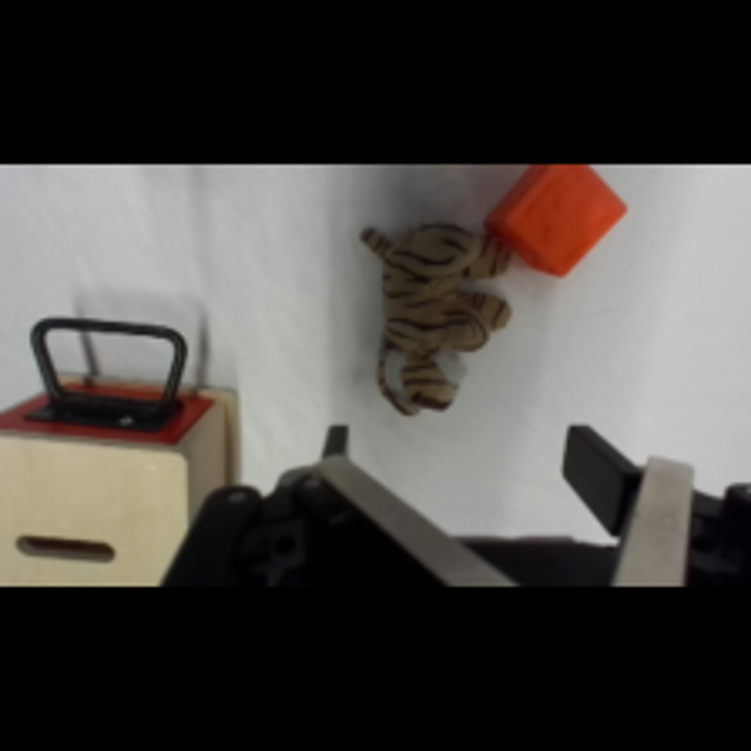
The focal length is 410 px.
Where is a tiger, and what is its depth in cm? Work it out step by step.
Pixel: (430, 313)
Edge pixels: (435, 226), (452, 396)
Apparent size = √((452 − 435)² + (396 − 226)²) = 171 px
True size ≈ 11.2 cm
Distance = focal length × true size ÷ apparent size = 410 × 11.2 ÷ 171 = 26.9 cm
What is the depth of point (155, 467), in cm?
24.8
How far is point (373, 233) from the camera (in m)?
0.289
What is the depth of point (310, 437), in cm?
34.7
